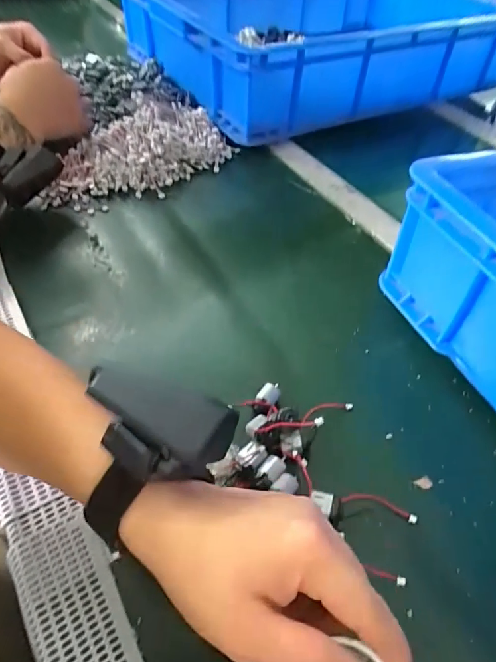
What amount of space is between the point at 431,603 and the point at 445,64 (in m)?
0.74

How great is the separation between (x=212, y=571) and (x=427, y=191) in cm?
28.8

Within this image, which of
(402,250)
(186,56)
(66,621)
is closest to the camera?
(66,621)

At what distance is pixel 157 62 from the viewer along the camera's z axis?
2.445ft

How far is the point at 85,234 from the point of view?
50.7 centimetres

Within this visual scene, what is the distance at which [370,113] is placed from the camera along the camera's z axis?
0.64 metres

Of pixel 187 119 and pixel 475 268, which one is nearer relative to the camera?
pixel 475 268

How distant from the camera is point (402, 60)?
630 mm

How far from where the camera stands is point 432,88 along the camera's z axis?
28.31 inches

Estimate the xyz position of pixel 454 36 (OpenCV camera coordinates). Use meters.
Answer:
(0.304, -0.432, 0.636)

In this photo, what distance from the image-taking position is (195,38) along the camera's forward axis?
593 mm

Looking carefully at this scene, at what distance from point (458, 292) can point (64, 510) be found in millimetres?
330

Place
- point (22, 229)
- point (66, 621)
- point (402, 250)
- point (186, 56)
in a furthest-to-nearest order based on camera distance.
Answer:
point (186, 56) > point (22, 229) > point (402, 250) > point (66, 621)

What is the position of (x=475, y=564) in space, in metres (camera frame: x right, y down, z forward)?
(0.152, 0.155, 0.282)

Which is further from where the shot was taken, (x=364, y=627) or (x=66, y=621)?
(x=66, y=621)

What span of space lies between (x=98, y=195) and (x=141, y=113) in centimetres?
13.3

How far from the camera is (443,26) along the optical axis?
623mm

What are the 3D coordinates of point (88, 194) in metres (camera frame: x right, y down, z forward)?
(-0.193, -0.165, 0.543)

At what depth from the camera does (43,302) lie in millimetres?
551

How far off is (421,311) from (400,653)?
26.9 centimetres

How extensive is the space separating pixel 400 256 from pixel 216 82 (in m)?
0.42

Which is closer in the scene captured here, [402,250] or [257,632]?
[257,632]

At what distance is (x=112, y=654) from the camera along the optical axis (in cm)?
25.5
